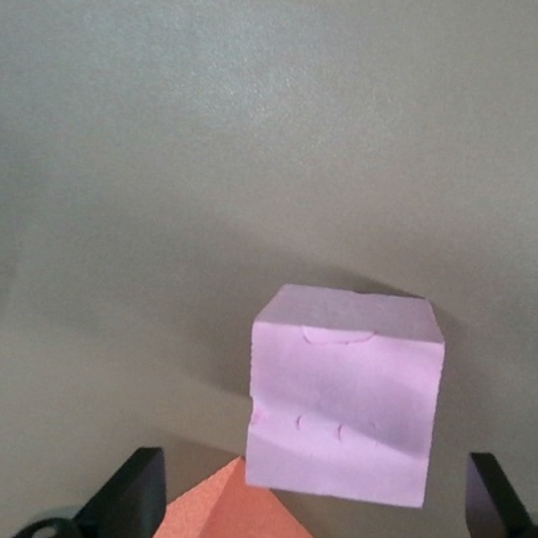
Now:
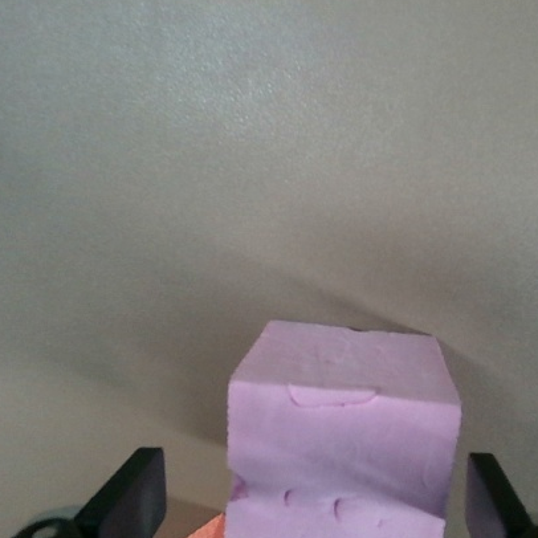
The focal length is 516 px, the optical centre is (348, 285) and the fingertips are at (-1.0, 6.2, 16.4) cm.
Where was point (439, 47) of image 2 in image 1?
[433, 47]
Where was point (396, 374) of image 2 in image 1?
[392, 323]
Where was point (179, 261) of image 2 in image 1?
[206, 232]
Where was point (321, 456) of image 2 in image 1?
[328, 387]
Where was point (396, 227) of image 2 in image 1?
[395, 203]
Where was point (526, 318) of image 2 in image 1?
[508, 285]
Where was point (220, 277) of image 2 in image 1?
[241, 246]
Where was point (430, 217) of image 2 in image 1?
[424, 195]
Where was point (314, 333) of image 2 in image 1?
[323, 293]
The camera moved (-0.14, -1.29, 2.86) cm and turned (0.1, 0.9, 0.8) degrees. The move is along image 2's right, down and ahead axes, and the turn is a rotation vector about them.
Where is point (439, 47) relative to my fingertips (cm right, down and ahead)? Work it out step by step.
In image 1: (433, 47)
Lens distortion: small, but there's too little parallax to triangulate reliably
Depth ≈ 17.0 cm
Right of the camera = (x - centre x) · depth / focal length = (439 - 348) · 17.0 / 516 = 3.0 cm
Down from the camera = (y - centre y) · depth / focal length = (47 - 285) · 17.0 / 516 = -7.8 cm
From the fingertips = (right, down, depth) - fingertips = (3.0, -7.8, 17.0) - (-1.0, 6.2, 16.4) = (4.0, -14.0, 0.6) cm
Between the fingers? no
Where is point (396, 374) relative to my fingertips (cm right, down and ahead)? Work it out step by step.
In image 1: (392, 323)
Lens distortion: small
Without the rotation = (392, 323) rotated by (-0.1, -0.9, -0.8) degrees = (384, 323)
Disparity in y = 323 - 374 = -51 px
Pixels from centre = 323 - 285 = 38 px
Depth = (focal length · move down - pixels from centre · move ahead) / disparity = (516 · (-1.29) - 38 · 2.86) / (-51) = (-665.64 - 108.68) / (-51) = -774.32 / (-51) = 15.2 cm
Right of the camera = (x - centre x) · depth / focal length = (396 - 348) · 15.2 / 516 = 1.4 cm
Down from the camera = (y - centre y) · depth / focal length = (374 - 285) · 15.2 / 516 = 2.6 cm
From the fingertips = (right, down, depth) - fingertips = (1.4, 2.6, 15.2) - (-1.0, 6.2, 16.4) = (2.4, -3.6, -1.2) cm
Between the fingers? no
